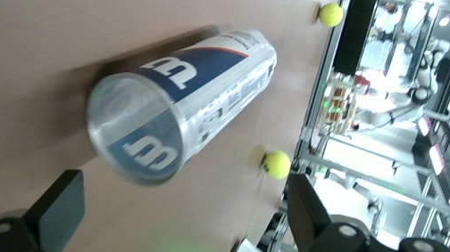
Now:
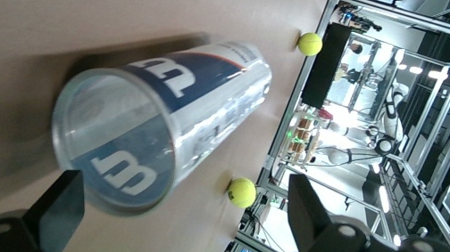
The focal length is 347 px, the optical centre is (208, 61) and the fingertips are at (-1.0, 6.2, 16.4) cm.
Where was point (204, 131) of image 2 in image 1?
[207, 113]
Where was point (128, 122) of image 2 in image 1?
[152, 111]
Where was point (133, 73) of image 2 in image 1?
[143, 74]
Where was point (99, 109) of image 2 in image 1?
[126, 103]
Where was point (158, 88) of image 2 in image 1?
[163, 84]
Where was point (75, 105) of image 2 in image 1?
[105, 103]
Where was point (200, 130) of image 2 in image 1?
[203, 113]
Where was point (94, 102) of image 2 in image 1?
[121, 98]
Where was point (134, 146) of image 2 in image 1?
[158, 131]
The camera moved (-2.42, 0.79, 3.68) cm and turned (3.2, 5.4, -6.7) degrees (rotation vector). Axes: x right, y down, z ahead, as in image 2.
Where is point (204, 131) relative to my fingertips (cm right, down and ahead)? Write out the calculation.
Match in image 1: (207, 113)
Lens distortion: small
Corrected for the turn = (207, 113) rotated by (-3.2, -5.4, 6.7) degrees = (167, 131)
Disparity in x = 167 - 204 = -37 px
Pixels from centre = 167 - 208 = -41 px
Depth = (focal length * move right - pixels from centre * move ahead) / disparity = (347 * (-2.42) - (-41) * 3.68) / (-37) = (-839.74 - (-150.88)) / (-37) = -688.86 / (-37) = 18.6 cm
Right of the camera = (x - centre x) * depth / focal length = (204 - 208) * 18.6 / 347 = -0.2 cm
Down from the camera = (y - centre y) * depth / focal length = (131 - 61) * 18.6 / 347 = 3.8 cm
From the fingertips = (right, down, depth) - fingertips = (-0.2, 3.8, 18.6) - (-1.0, 6.2, 16.4) = (0.8, -2.4, 2.2) cm
Between the fingers? no
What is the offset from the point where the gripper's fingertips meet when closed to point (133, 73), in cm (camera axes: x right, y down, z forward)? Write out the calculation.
Match in image 1: (143, 74)
Lens distortion: small
Corrected for the turn = (143, 74) rotated by (-3.2, -5.4, 6.7) degrees = (106, 84)
Disparity in x = 106 - 133 = -27 px
Pixels from centre = 106 - 208 = -102 px
Depth = (focal length * move right - pixels from centre * move ahead) / disparity = (347 * (-2.42) - (-102) * 3.68) / (-27) = (-839.74 - (-375.36)) / (-27) = -464.38 / (-27) = 17.2 cm
Right of the camera = (x - centre x) * depth / focal length = (133 - 208) * 17.2 / 347 = -3.7 cm
Down from the camera = (y - centre y) * depth / focal length = (73 - 61) * 17.2 / 347 = 0.6 cm
From the fingertips = (right, down, depth) - fingertips = (-3.7, 0.6, 17.2) - (-1.0, 6.2, 16.4) = (-2.7, -5.6, 0.8) cm
Between the fingers? no
